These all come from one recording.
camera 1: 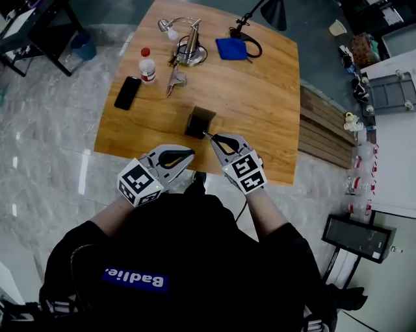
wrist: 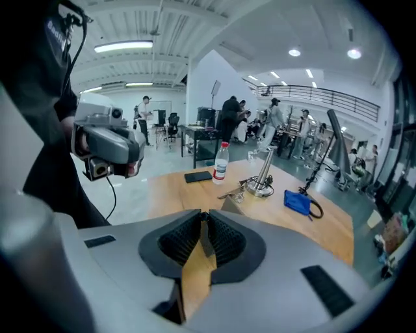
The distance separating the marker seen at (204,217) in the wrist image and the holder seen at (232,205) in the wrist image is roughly 0.5 ft.
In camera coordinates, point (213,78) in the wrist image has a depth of 8.0 ft.
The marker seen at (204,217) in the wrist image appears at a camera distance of 0.3 ft.
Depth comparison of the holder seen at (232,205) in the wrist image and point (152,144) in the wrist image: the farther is point (152,144) in the wrist image.
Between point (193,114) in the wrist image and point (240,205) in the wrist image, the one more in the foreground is point (240,205) in the wrist image.
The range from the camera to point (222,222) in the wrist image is 0.3 ft.
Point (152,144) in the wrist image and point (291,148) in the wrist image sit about 15.8 ft from each other.
